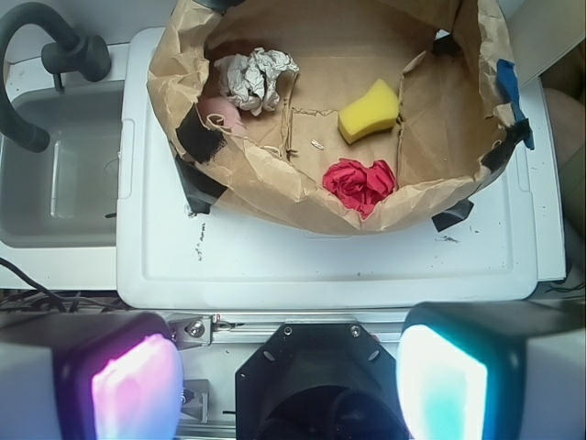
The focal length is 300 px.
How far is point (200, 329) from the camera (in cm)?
27.9
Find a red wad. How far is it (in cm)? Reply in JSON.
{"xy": [360, 184], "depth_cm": 25.4}
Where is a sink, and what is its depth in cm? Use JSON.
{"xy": [55, 174], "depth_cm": 32.7}
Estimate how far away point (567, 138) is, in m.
0.289
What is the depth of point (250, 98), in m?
0.268
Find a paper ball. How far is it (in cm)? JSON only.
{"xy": [256, 77], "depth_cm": 25.8}
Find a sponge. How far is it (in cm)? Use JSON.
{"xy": [370, 111], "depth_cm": 26.4}
